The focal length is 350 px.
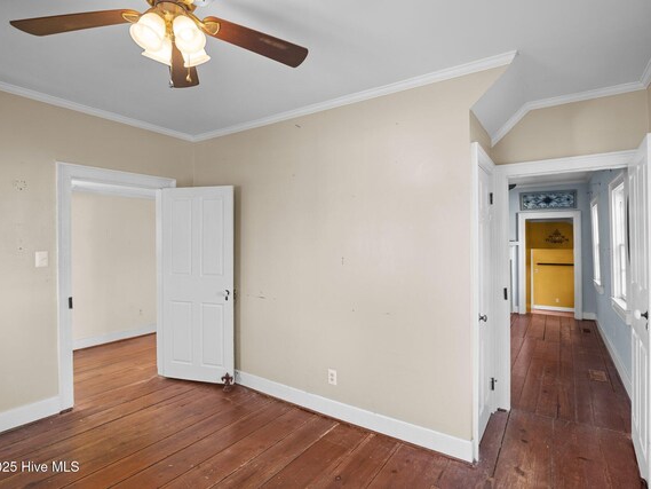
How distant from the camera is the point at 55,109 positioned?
2.96 meters

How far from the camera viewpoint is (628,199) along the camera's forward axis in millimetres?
2382

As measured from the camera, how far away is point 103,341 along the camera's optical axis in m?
5.00

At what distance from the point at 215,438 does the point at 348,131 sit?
2506 mm

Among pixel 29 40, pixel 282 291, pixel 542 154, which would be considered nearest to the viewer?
pixel 29 40

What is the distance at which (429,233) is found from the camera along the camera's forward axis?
2405 mm

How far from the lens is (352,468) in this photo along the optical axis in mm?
2209

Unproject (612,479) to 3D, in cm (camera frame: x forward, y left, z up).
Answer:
(202, -171, -139)

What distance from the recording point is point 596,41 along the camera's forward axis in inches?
75.2

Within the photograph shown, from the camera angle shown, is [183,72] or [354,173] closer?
[183,72]

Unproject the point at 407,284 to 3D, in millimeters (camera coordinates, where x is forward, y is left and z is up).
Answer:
(2505, -595, -287)

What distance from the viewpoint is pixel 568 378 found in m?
3.52

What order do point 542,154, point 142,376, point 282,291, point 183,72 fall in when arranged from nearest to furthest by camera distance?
point 183,72
point 542,154
point 282,291
point 142,376

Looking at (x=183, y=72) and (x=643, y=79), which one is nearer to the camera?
(x=183, y=72)

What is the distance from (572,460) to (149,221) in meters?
5.73

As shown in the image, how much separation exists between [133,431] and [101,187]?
129 inches

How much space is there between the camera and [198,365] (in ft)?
11.7

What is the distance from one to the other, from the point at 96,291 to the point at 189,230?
7.83ft

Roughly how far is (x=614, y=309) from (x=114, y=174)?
5426 mm

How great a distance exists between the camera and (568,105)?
2564 mm

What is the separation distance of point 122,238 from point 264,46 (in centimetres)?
467

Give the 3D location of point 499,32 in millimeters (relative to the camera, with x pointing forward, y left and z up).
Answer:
(1852, -937, 1138)

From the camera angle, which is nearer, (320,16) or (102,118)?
(320,16)
